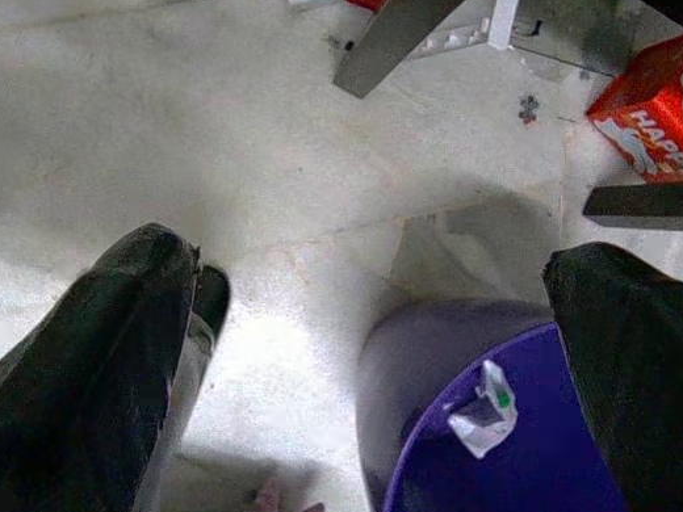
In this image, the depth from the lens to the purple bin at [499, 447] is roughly 58.9 centimetres.
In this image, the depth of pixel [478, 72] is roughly 63.2 centimetres.
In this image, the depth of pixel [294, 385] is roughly 62.9 centimetres.
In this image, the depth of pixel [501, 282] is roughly 66.9 centimetres.
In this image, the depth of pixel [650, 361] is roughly 7.3 centimetres.
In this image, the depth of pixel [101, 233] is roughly 57.9 centimetres.
